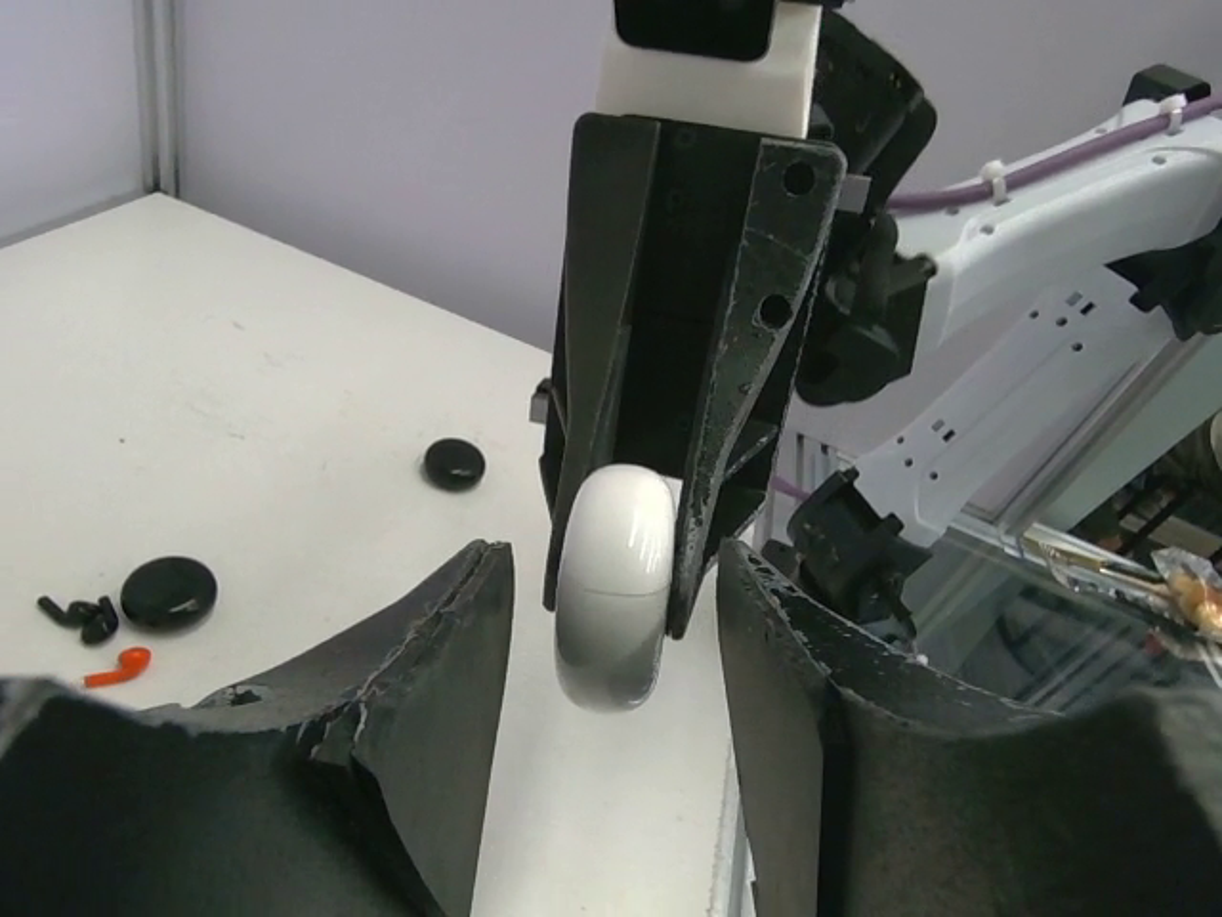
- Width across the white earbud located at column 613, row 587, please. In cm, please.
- Approx. 2.0 centimetres.
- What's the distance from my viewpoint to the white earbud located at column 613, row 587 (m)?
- Approx. 0.129 metres.
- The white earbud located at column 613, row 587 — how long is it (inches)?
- Approx. 1.8 inches.
